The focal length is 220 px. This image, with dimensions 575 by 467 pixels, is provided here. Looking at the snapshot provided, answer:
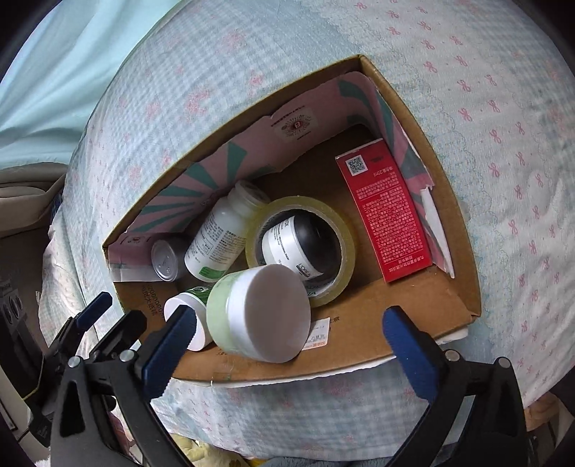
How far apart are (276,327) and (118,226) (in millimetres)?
184

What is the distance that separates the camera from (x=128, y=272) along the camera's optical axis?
8.54 inches

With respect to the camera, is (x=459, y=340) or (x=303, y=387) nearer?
(x=459, y=340)

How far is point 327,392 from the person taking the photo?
22.7 centimetres

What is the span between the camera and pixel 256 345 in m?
0.121

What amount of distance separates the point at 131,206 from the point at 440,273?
0.431m

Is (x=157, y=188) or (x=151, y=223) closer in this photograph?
(x=157, y=188)

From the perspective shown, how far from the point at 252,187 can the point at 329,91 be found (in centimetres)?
11.4

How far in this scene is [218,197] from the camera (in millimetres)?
219

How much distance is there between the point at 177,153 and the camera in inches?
9.85

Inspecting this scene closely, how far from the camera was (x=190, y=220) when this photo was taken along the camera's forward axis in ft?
0.799

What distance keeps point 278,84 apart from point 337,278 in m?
0.204

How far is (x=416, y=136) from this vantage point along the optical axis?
0.279 feet

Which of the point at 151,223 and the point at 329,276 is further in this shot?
the point at 151,223

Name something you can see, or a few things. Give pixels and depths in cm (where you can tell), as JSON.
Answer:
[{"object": "red carton", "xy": [382, 212], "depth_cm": 14.8}, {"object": "silver can", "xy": [165, 259], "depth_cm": 23.1}, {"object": "white lid", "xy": [259, 316], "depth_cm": 12.7}, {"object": "white pill bottle", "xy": [219, 236], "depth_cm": 19.3}, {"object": "cardboard box", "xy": [459, 223], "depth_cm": 8.4}, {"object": "white-lidded green jar", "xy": [202, 324]}]

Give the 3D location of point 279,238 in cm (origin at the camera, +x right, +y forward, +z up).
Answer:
(-0.6, 17.0, 0.6)

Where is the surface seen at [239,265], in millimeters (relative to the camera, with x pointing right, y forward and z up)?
(-52, 236, -21)

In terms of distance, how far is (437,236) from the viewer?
10.2 centimetres
